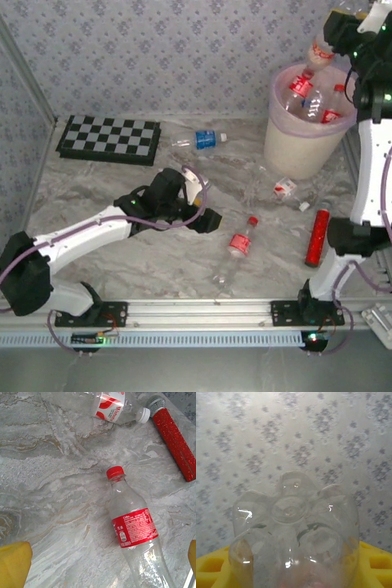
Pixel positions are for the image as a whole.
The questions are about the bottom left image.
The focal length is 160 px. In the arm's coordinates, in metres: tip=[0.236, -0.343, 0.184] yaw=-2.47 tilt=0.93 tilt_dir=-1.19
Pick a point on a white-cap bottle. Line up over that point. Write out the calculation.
White-cap bottle: pixel (111, 404)
Spot straight below the gripper: (68, 558)
Gap right in the picture ≈ 0.046 m
Gap up in the picture ≈ 0.273 m
Picture right, in the arm's axes = (cos(yaw), sin(yaw)) = (cos(-2.47), sin(-2.47)) = (-0.783, -0.622)
Picture up, in the arm's axes = (-sin(yaw), cos(yaw)) = (0.622, -0.783)
Move = gap right × picture right + gap up × picture up = 0.046 × (-0.783, -0.622) + 0.273 × (0.622, -0.783) = (0.134, -0.242) m
New position = tip + move = (0.236, -0.343) + (0.134, -0.242) = (0.370, -0.585) m
Distance to move = √(0.134² + (-0.242)²) = 0.277 m
Lined up already (within 0.02 m)? 0.277 ≥ 0.02, so no
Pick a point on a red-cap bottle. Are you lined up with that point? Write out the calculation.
Red-cap bottle: pixel (134, 528)
Spot straight below the gripper: (68, 558)
Gap right in the picture ≈ 0.081 m
Gap up in the picture ≈ 0.038 m
Picture right, in the arm's axes = (cos(yaw), sin(yaw)) = (cos(-2.47), sin(-2.47)) = (-0.783, -0.622)
Picture up, in the arm's axes = (-sin(yaw), cos(yaw)) = (0.622, -0.783)
Move = gap right × picture right + gap up × picture up = 0.081 × (-0.783, -0.622) + 0.038 × (0.622, -0.783) = (-0.040, -0.080) m
New position = tip + move = (0.236, -0.343) + (-0.040, -0.080) = (0.196, -0.423) m
Distance to move = √((-0.040)² + (-0.080)²) = 0.089 m
Lined up (within 0.02 m)? 0.089 ≥ 0.02, so no
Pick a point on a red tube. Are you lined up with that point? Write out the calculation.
Red tube: pixel (176, 442)
Spot straight below the gripper: (68, 558)
Gap right in the picture ≈ 0.218 m
Gap up in the picture ≈ 0.249 m
Picture right, in the arm's axes = (cos(yaw), sin(yaw)) = (cos(-2.47), sin(-2.47)) = (-0.783, -0.622)
Picture up, in the arm's axes = (-sin(yaw), cos(yaw)) = (0.622, -0.783)
Move = gap right × picture right + gap up × picture up = 0.218 × (-0.783, -0.622) + 0.249 × (0.622, -0.783) = (-0.016, -0.331) m
New position = tip + move = (0.236, -0.343) + (-0.016, -0.331) = (0.220, -0.674) m
Distance to move = √((-0.016)² + (-0.331)²) = 0.331 m
Lined up (within 0.02 m)? 0.331 ≥ 0.02, so no
